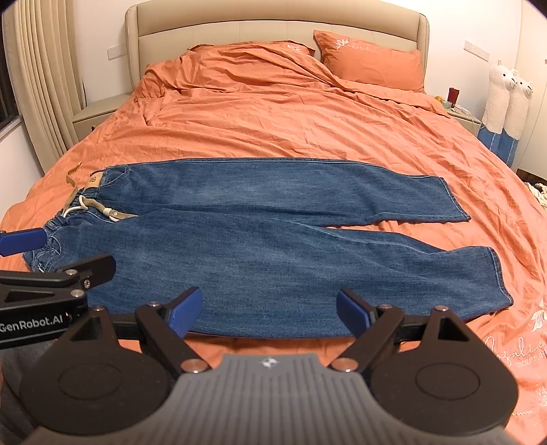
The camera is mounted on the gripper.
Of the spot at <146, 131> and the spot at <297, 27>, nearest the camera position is the spot at <146, 131>.
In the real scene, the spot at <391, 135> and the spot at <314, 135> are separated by 267 millimetres, point to point.
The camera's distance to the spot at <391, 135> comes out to 722 millimetres.
